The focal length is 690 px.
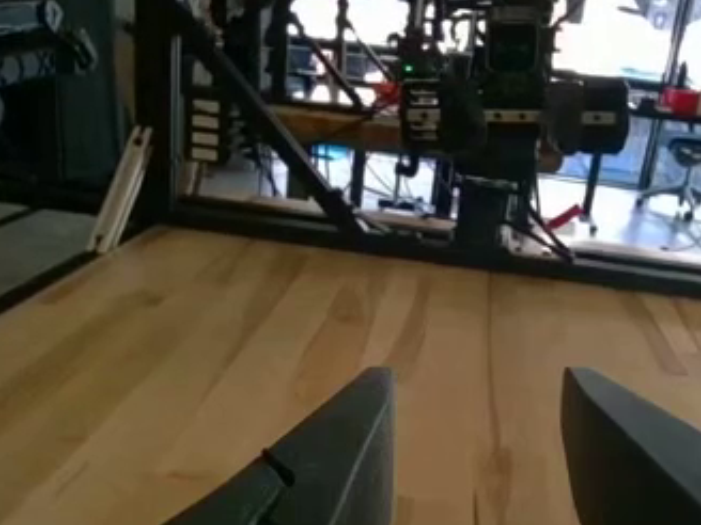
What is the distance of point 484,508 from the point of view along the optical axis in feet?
1.208

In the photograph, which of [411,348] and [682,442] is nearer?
[682,442]

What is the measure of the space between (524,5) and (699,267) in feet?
1.299

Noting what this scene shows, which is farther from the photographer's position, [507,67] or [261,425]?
[507,67]

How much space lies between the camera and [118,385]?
46.3cm

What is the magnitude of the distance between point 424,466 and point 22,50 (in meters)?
0.690

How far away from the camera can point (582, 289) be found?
71.8 centimetres

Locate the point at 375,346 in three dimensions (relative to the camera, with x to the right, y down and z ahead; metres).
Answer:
(0.021, 0.066, 0.547)

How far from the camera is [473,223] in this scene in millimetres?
746

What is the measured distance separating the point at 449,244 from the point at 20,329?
419mm

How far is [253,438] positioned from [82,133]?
3634 millimetres

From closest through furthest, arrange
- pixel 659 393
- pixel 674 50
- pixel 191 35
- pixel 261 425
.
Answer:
1. pixel 261 425
2. pixel 659 393
3. pixel 191 35
4. pixel 674 50

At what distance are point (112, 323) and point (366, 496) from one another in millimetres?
511

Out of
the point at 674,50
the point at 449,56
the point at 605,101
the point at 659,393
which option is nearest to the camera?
the point at 659,393

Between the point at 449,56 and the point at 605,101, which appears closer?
the point at 605,101

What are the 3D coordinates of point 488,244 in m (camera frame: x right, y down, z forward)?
(0.151, -0.020, 0.747)

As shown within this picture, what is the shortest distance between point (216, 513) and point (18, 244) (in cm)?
71.5

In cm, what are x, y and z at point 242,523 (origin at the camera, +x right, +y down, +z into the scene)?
(-0.9, 2.3, 6.0)

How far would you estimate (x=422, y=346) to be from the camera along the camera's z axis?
21.80 inches

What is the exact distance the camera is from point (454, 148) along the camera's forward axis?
56.9 centimetres

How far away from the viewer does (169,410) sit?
17.30 inches

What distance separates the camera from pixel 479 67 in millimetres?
567

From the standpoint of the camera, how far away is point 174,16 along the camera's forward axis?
738mm
